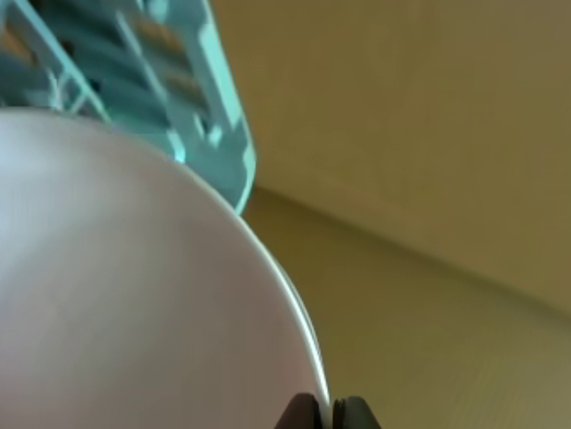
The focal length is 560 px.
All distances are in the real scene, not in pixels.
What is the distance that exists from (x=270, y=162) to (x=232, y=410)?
0.381 metres

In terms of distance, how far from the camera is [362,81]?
0.331 meters

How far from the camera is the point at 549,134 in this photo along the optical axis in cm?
29.6

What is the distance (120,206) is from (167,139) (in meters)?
0.167

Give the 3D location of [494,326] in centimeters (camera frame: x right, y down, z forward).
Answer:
(20.6, 11.0, 53.2)

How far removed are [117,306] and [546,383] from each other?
0.497m

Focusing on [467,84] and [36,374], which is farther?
[467,84]

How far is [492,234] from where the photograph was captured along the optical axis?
0.429 m

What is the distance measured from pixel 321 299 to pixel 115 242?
443 millimetres

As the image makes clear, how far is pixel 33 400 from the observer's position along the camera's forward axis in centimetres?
13.6

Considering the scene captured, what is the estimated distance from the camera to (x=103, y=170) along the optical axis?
11.9 centimetres

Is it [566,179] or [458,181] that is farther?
[458,181]

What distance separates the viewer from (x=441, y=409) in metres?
0.516

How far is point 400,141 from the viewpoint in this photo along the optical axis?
37.1cm

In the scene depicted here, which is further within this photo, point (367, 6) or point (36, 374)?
point (367, 6)

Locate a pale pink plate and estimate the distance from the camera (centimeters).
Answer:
[40,309], 13.5 centimeters

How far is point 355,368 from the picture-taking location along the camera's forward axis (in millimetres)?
535

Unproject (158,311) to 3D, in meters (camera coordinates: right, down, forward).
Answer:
(-0.029, 0.022, 0.131)
